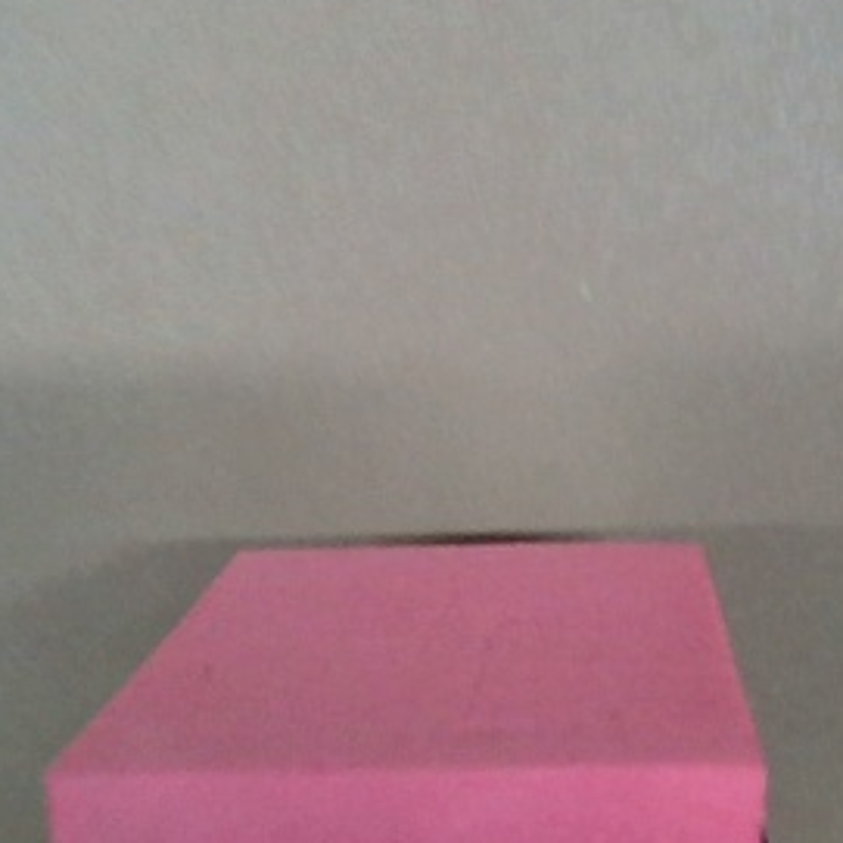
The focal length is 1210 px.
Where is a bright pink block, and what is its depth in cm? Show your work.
Pixel: (405, 776)
Endpoints: (52, 802), (760, 762)
Span in the image = sqrt((760 - 52)^2 + (802 - 762)^2) = 709 px
Real span: about 5.9 cm
Distance from the camera = focal length * real span / span in the image = 1210 * 5.9 / 709 = 10.1 cm
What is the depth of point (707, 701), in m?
0.111
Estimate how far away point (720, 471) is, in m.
0.188
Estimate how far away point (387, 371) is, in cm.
18.4
